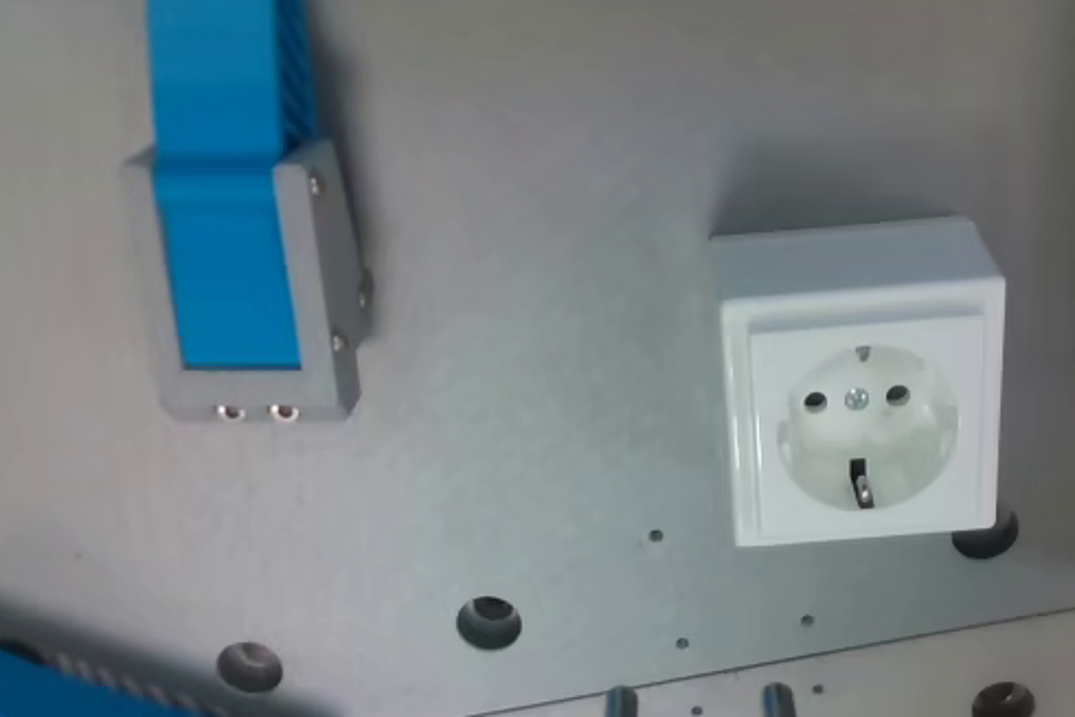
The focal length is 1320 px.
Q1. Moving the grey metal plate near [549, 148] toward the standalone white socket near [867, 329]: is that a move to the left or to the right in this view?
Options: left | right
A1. right

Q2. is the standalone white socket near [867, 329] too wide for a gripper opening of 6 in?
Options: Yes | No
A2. No

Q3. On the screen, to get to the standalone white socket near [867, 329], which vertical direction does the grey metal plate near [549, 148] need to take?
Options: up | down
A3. down

